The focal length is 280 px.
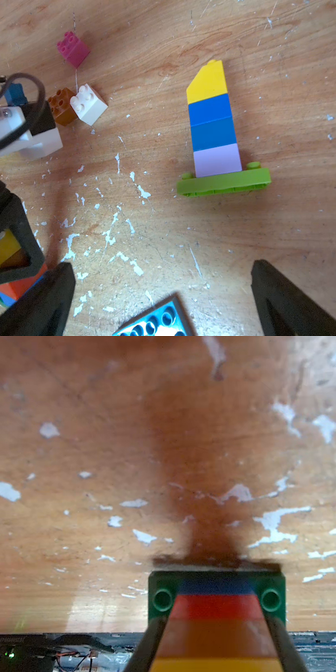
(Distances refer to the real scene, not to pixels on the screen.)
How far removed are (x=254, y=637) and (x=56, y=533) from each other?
0.283ft

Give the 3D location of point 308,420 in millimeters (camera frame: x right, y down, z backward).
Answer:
(33, -18, -58)

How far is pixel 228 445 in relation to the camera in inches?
2.69

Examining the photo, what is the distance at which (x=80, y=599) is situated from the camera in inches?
8.22

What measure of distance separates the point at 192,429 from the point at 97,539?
7.5cm

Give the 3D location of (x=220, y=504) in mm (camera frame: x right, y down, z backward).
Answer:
(18, 0, -91)

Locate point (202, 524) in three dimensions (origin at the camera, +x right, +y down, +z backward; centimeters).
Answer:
(1.4, 0.7, -10.4)

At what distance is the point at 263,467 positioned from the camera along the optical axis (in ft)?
0.240

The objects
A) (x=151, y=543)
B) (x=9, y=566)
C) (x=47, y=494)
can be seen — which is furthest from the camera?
(x=9, y=566)

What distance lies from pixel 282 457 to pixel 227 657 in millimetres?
50

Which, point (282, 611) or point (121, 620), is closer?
point (282, 611)

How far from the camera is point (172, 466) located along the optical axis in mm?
78

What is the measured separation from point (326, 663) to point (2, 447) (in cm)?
49.7

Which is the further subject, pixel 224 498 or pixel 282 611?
pixel 282 611

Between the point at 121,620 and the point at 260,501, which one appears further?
the point at 121,620

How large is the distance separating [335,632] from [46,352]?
30.4 cm

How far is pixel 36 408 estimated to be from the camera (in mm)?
68

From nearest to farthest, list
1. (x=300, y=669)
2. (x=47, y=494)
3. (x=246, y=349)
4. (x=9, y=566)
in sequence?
(x=246, y=349)
(x=300, y=669)
(x=47, y=494)
(x=9, y=566)

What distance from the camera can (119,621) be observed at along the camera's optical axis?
0.258m

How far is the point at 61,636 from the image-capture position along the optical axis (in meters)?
0.383

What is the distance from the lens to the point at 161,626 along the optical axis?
0.313 feet

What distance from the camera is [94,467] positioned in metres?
0.084

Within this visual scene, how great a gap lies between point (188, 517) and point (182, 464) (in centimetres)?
2.8
